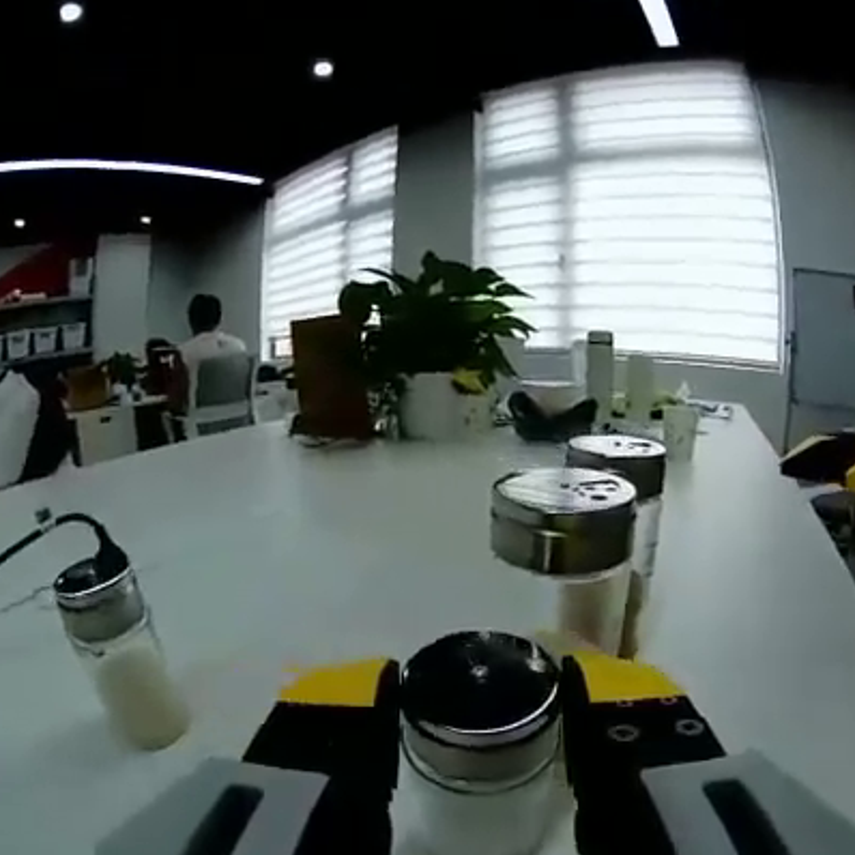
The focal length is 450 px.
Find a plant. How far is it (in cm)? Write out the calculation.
Pixel: (428, 340)
Edge pixels: (351, 321), (519, 317)
Size in pixels = √((519 − 351)² + (321 − 317)²) = 168 px
Actual size ≈ 32.5 cm
Distance from the camera = focal length × actual size ÷ size in pixels = 450 × 32.5 ÷ 168 = 87.1 cm
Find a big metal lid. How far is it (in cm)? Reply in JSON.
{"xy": [566, 546], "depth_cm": 13.9}
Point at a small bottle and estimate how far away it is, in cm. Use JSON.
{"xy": [482, 752], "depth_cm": 8.5}
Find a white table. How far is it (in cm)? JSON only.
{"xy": [278, 574], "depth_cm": 32.9}
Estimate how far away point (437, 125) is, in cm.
240.6
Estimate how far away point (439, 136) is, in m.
2.420
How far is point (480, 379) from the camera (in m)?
0.880
